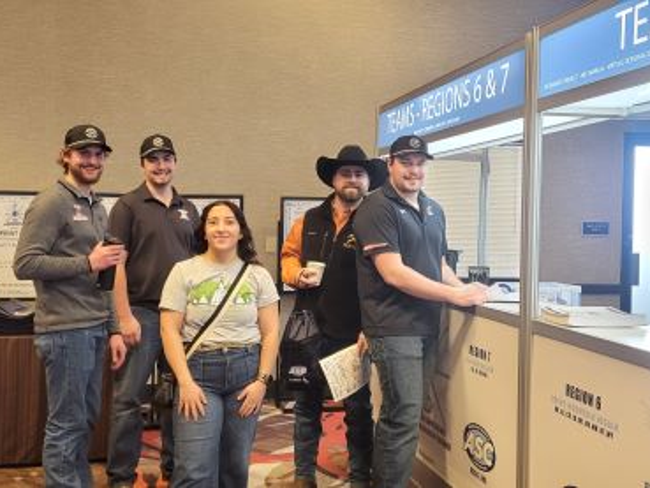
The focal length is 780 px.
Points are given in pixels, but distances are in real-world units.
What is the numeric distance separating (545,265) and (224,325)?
404 centimetres

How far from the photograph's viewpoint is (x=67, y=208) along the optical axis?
2.87 metres

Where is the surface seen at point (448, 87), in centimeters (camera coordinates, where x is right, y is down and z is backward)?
(51, -64, -325)

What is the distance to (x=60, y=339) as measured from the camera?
9.33 feet

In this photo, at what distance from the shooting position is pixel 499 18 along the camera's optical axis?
234 inches

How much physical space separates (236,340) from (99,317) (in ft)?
2.24

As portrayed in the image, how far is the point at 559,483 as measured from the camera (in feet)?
7.92

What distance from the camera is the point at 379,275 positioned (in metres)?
2.92

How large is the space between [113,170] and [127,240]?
212 cm

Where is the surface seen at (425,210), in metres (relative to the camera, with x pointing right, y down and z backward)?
(0.38, -0.13, -2.99)

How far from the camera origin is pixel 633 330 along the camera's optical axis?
2.37 metres

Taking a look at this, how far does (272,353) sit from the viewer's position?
268 centimetres

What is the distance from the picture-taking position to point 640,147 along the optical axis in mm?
6205

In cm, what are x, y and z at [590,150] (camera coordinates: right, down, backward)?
(204, -72, -611)

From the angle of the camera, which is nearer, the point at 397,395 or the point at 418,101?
the point at 397,395

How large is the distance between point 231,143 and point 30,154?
1351 millimetres

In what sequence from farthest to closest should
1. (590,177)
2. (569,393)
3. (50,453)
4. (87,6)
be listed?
(590,177) → (87,6) → (50,453) → (569,393)

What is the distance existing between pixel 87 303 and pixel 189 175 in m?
2.63

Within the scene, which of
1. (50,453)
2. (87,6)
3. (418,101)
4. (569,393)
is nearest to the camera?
(569,393)

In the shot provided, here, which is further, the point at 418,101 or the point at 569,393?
the point at 418,101

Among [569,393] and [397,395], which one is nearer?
[569,393]

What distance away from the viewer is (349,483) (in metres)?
3.46

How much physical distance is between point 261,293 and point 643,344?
120 cm
